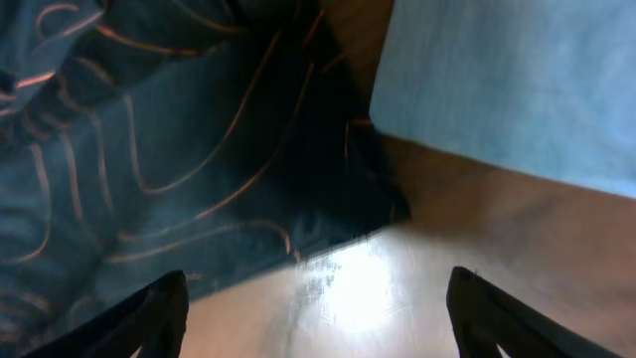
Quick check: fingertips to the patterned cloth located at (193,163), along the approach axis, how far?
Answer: 43 mm
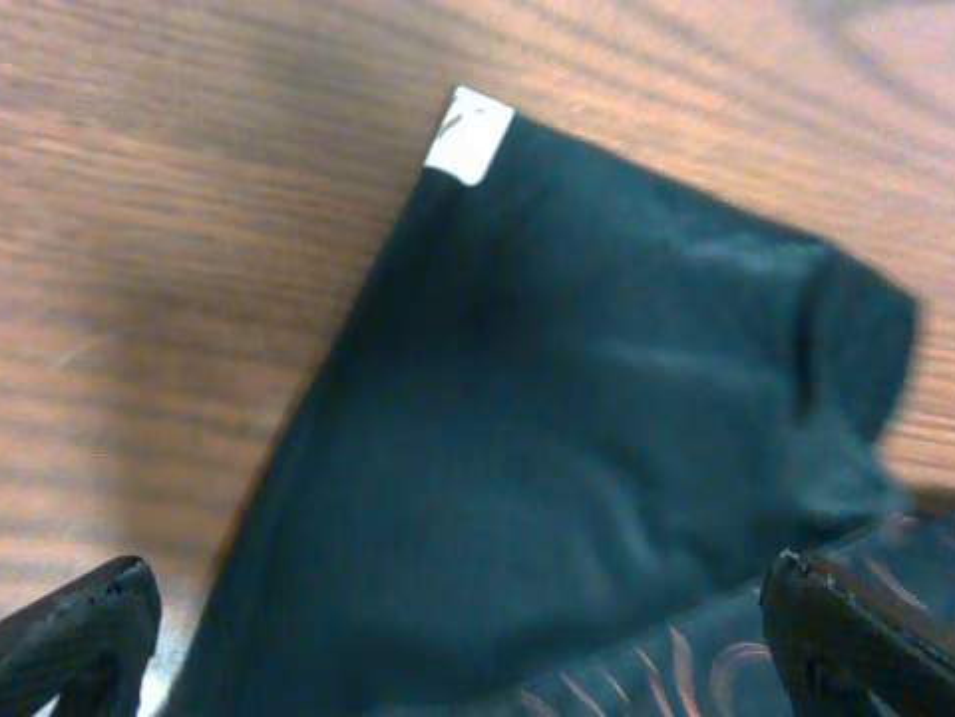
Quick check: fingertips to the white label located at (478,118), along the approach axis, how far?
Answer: 151 mm
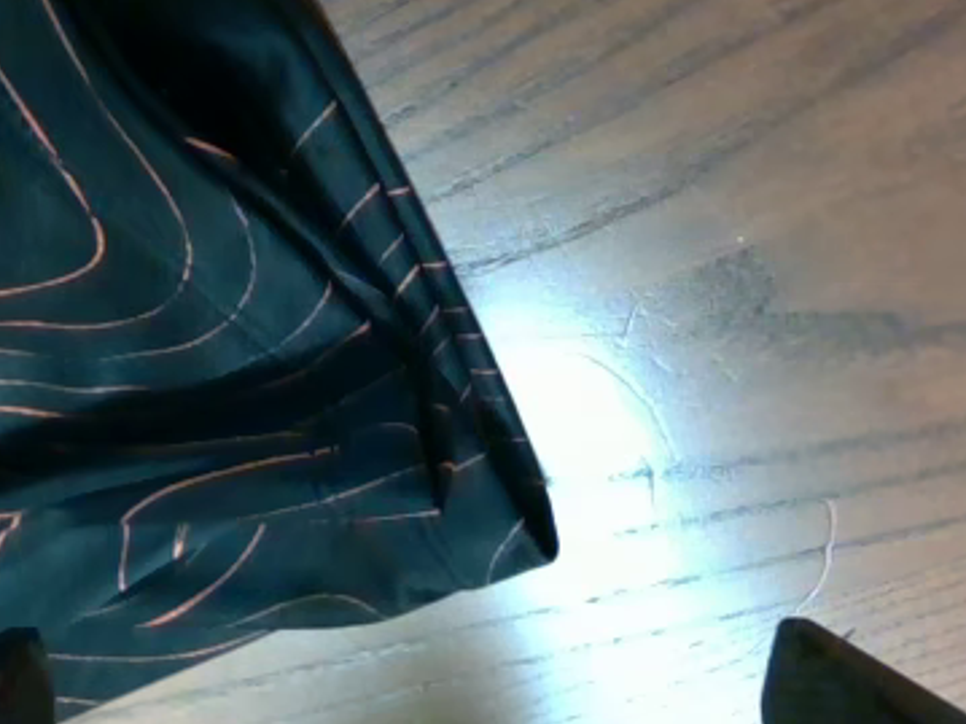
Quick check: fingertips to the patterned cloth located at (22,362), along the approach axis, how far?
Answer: 78 mm
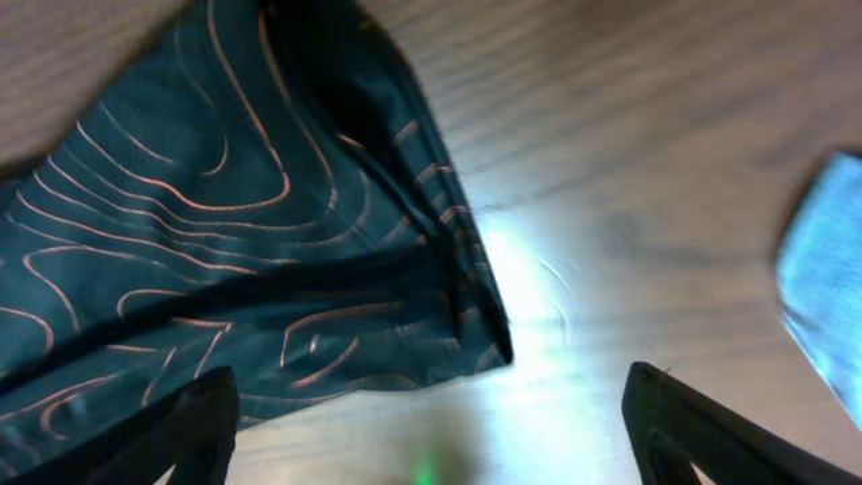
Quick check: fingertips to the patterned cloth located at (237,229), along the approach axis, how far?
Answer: 69 mm
